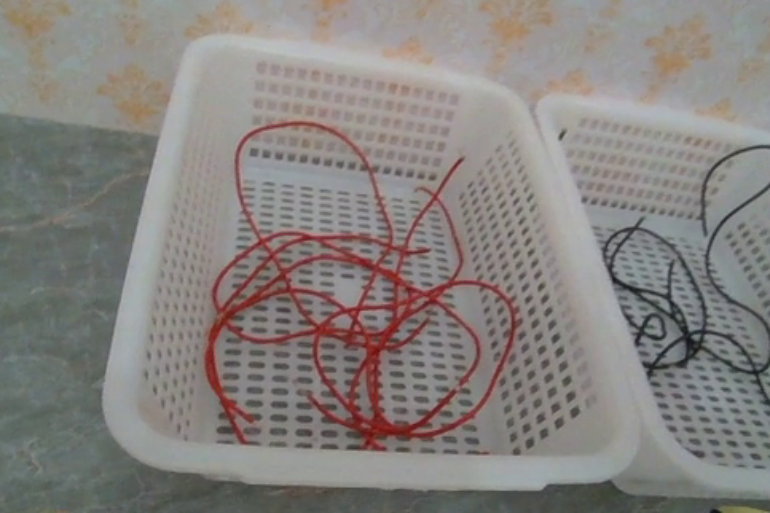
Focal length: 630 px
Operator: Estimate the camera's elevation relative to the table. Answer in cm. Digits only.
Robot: 36.1
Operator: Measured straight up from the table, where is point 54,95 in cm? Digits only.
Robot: 2.1
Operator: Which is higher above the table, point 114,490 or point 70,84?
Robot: point 70,84
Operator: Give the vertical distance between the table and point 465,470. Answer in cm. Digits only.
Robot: 10.4
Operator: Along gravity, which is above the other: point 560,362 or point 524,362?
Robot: point 560,362
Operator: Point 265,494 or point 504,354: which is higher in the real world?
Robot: point 504,354
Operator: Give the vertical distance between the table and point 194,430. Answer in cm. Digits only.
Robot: 1.5
